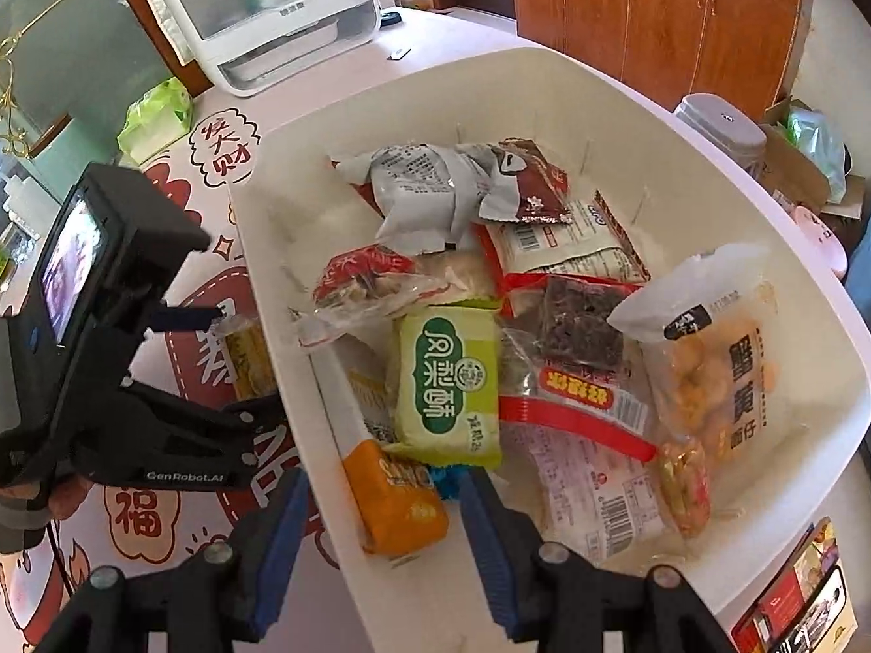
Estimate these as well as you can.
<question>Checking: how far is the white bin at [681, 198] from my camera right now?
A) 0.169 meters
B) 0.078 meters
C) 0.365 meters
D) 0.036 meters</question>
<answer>A)</answer>
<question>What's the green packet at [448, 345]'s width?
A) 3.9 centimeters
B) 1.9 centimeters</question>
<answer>A)</answer>
